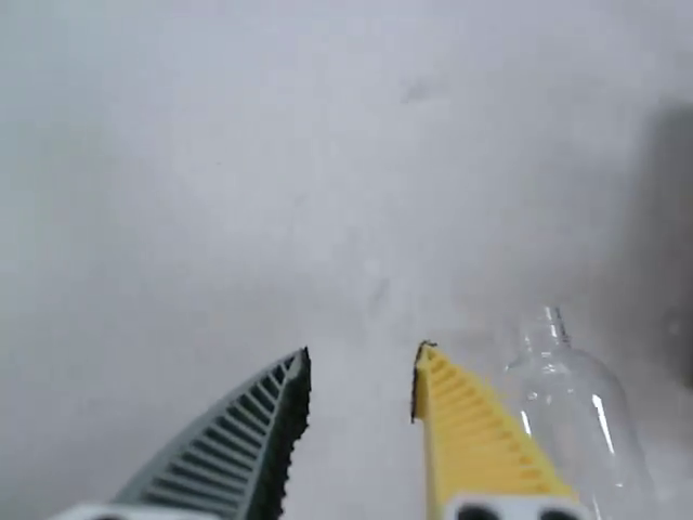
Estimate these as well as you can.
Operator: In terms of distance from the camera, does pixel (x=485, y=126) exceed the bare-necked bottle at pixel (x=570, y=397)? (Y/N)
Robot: Y.
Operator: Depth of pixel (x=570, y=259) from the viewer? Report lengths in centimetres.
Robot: Around 21.1 centimetres.
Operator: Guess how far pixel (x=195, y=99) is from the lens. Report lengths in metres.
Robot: Looks like 0.224 metres.
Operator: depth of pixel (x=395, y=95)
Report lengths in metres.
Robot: Looks like 0.234 metres.
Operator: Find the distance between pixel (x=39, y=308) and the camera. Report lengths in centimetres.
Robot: It's about 18.5 centimetres away.
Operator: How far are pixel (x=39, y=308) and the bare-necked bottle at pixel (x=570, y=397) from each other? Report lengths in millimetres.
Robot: Somewhere around 206 millimetres.
